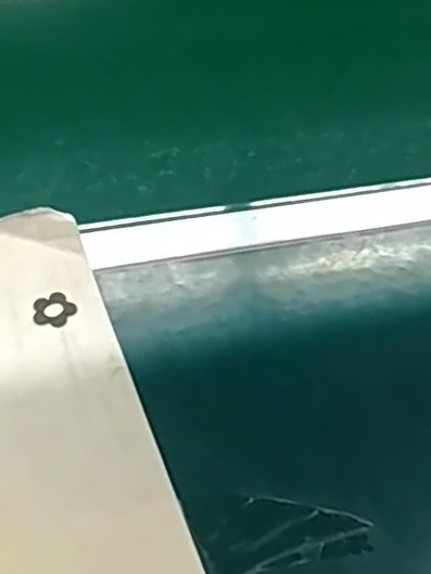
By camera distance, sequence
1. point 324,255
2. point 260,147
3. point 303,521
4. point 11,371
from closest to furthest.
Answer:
1. point 303,521
2. point 11,371
3. point 324,255
4. point 260,147

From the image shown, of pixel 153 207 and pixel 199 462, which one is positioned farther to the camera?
pixel 153 207

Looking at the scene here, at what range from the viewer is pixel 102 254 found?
481 mm

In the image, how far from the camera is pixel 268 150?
599 millimetres

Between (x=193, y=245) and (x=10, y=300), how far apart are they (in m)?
0.137

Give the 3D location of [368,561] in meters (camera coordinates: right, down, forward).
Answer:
(0.073, 0.132, 0.352)

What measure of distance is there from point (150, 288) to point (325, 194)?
17.6 cm

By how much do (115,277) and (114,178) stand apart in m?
0.115

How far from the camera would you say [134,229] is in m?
0.509

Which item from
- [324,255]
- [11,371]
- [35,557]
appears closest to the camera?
[35,557]

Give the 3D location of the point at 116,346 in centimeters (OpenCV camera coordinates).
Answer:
(-5.9, 3.6, 42.5)

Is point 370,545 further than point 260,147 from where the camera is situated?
No

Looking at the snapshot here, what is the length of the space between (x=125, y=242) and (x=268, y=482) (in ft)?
0.648

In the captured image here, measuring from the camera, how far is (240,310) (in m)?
0.471

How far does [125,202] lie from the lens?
1.775 feet

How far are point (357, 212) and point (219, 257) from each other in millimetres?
120

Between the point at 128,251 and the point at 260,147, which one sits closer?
the point at 128,251

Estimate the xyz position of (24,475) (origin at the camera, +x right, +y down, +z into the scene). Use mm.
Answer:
(-97, 96, 360)

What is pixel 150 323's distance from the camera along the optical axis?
45.0 cm

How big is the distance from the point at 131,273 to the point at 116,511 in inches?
6.75

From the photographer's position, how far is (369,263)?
0.514 metres

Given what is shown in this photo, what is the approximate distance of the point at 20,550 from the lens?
0.332 metres

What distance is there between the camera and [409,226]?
543mm
